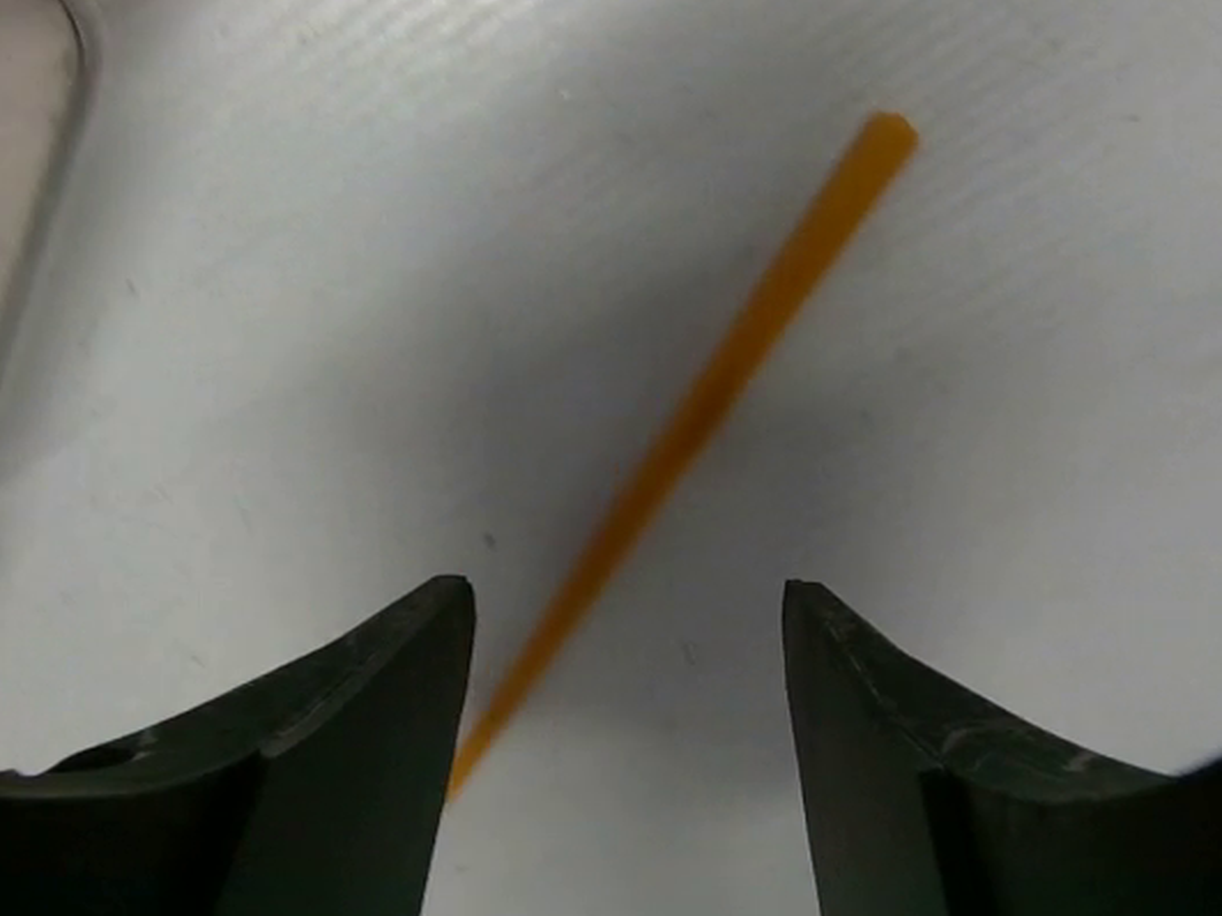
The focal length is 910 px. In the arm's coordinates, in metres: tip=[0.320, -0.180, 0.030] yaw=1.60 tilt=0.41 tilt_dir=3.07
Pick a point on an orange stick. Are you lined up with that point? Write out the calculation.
Orange stick: at (887, 139)
Going straight down, the gripper lands at: (624, 549)
Gap right in the image ≈ 0.039 m
Gap up in the image ≈ 0.070 m
Image right, in the arm's axes = (cos(yaw), sin(yaw)) = (cos(1.60), sin(1.60)) = (-0.029, 1.000)
Image up, in the arm's axes = (-sin(yaw), cos(yaw)) = (-1.000, -0.029)
Move = gap right * image right + gap up * image up = 0.039 * (-0.029, 1.000) + 0.070 * (-1.000, -0.029) = (-0.071, 0.037) m
New position = tip + move = (0.320, -0.180) + (-0.071, 0.037) = (0.249, -0.143) m
Length of the move = sqrt((-0.071)^2 + 0.037^2) = 0.080 m
Lined up (within 0.02 m)? 0.080 >= 0.02, so no
